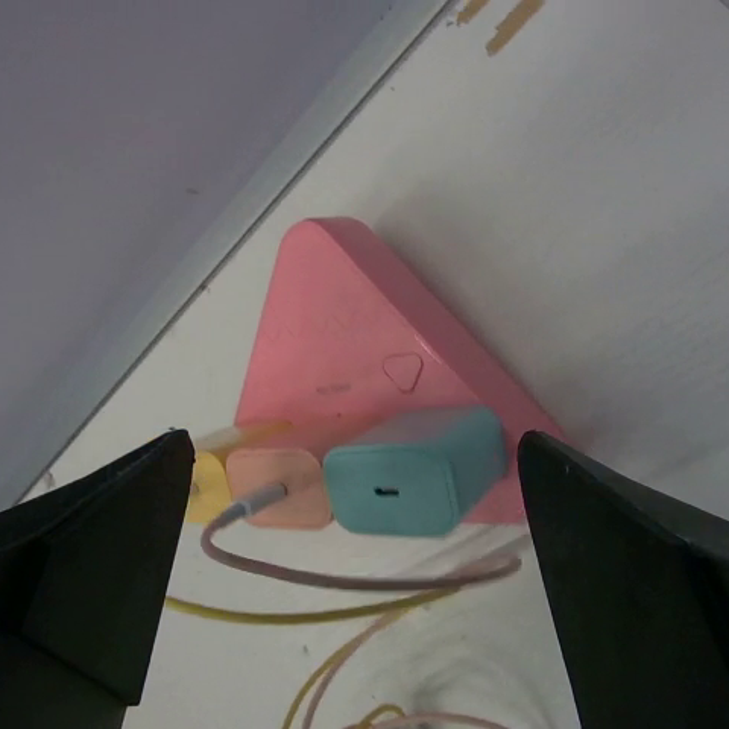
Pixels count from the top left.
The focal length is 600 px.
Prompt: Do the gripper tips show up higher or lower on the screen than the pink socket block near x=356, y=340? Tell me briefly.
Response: In the frame, the gripper tips appear lower than the pink socket block near x=356, y=340.

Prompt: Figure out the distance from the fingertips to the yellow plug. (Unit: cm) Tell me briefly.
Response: Close to 8.3 centimeters.

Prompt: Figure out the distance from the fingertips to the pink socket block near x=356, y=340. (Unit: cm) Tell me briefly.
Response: Close to 6.2 centimeters.

